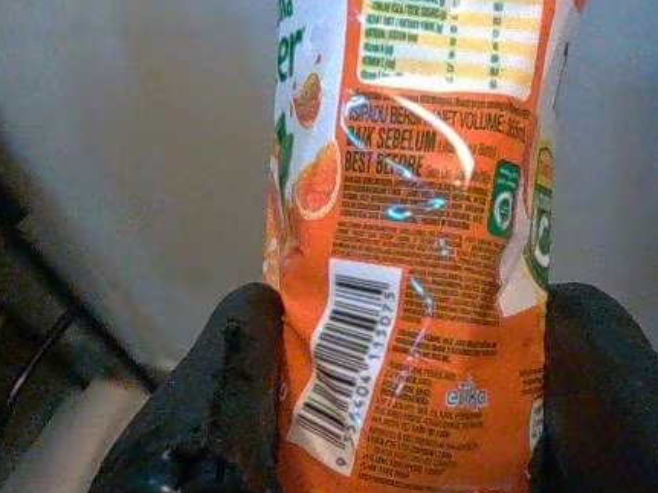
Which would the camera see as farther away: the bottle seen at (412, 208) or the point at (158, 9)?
The point at (158, 9) is the more distant one.
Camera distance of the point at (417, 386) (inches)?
I'd say 3.2 inches.
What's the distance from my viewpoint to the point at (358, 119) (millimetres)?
The camera is 83 millimetres from the point at (358, 119).
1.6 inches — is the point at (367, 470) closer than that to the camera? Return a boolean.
False
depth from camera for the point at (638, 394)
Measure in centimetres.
Somewhere near 6.7 centimetres.
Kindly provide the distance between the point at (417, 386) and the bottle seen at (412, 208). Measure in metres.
Somewhere around 0.023 metres.
